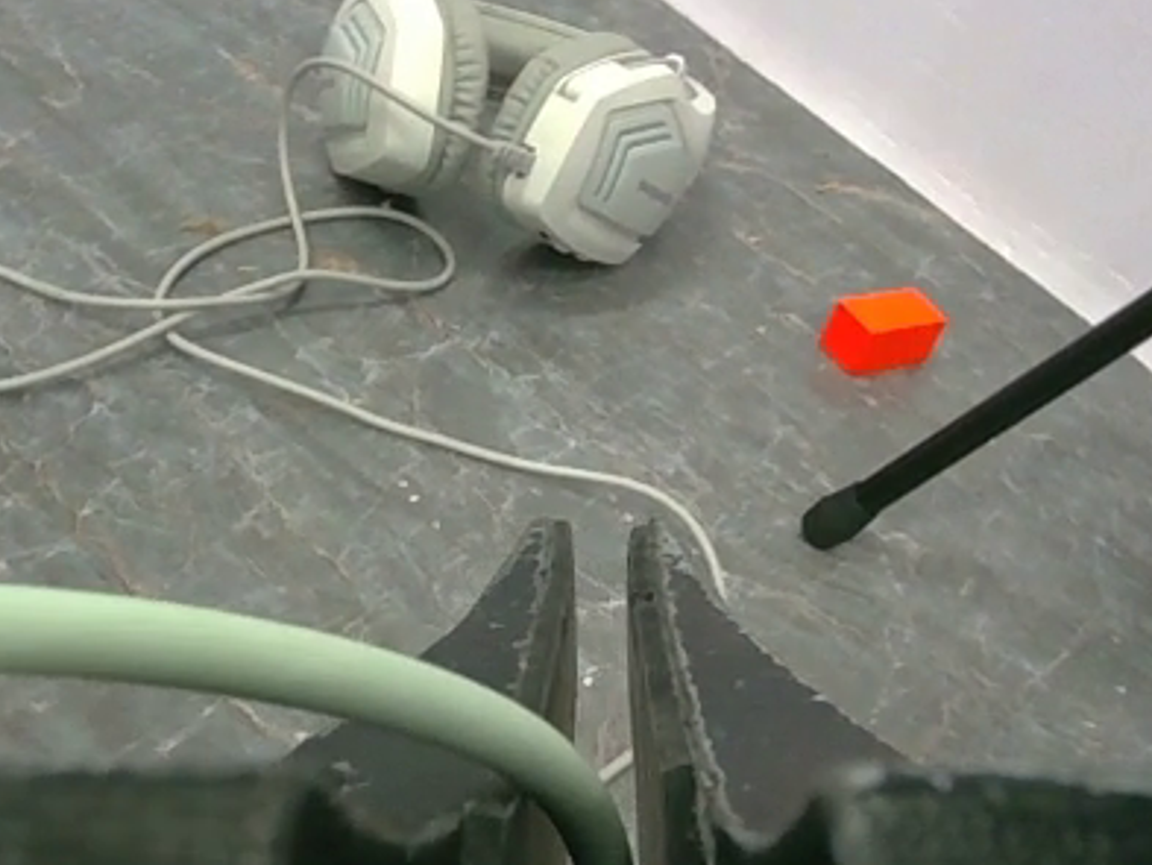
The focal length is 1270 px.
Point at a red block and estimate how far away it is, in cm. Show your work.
Location: (883, 326)
Edges: (821, 340), (946, 322)
Apparent size = √((946 - 821)² + (340 - 322)²) = 126 px
Real size ≈ 5.8 cm
Distance = focal length × real size / apparent size = 1270 × 5.8 / 126 = 58.5 cm
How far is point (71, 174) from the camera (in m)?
0.521
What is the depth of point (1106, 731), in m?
0.443
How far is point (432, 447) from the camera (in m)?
0.457
